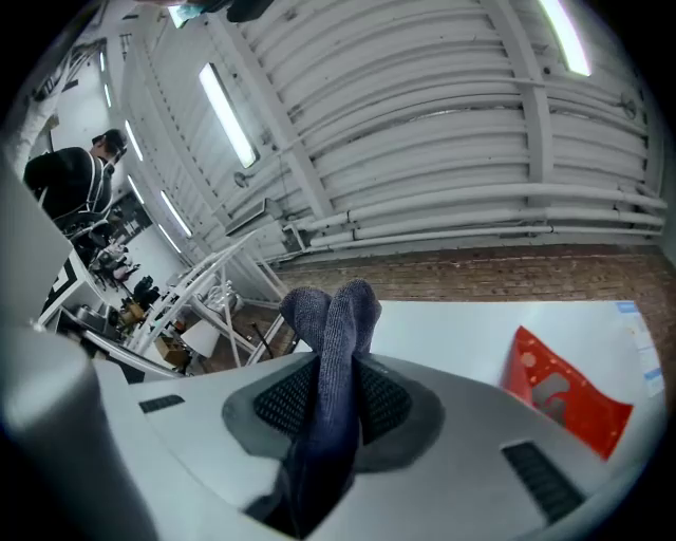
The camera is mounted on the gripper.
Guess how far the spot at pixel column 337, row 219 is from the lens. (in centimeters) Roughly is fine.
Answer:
Roughly 125 centimeters
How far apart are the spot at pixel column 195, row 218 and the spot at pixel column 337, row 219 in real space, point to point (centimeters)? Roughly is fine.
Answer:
Roughly 377 centimeters
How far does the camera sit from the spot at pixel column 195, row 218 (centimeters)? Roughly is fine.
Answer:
Roughly 288 centimeters
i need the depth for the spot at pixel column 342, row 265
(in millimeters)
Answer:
Roughly 1494 millimeters
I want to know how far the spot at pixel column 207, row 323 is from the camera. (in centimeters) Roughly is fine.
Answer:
Roughly 76 centimeters
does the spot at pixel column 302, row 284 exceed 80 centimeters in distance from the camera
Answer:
Yep
